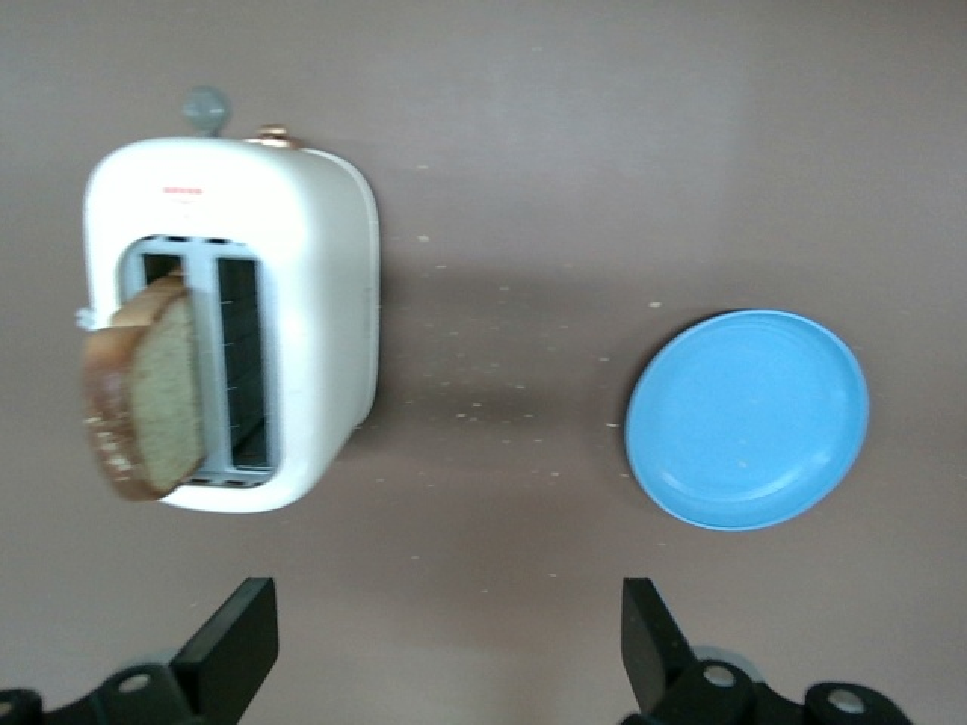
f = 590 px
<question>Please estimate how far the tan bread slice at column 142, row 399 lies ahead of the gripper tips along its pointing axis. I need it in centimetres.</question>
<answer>12.0 cm</answer>
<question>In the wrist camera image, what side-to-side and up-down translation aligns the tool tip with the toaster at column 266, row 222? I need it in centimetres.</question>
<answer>left: 10.8 cm, up: 12.7 cm</answer>
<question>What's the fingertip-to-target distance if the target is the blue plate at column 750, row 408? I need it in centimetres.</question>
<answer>41.4 cm</answer>
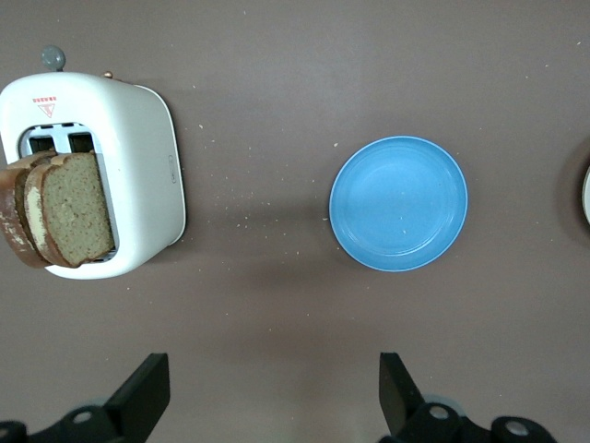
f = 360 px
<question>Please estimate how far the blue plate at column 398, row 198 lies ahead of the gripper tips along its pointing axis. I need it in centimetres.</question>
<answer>37.4 cm</answer>
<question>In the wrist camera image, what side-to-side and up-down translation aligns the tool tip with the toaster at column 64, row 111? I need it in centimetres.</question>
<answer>left: 22.6 cm, up: 16.0 cm</answer>
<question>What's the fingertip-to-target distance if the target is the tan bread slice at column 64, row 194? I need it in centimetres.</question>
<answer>28.6 cm</answer>
